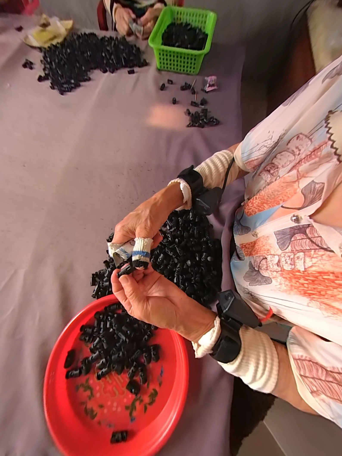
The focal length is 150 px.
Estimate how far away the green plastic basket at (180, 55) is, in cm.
60.3
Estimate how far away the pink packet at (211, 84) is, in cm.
56.0
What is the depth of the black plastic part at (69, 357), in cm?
29.9
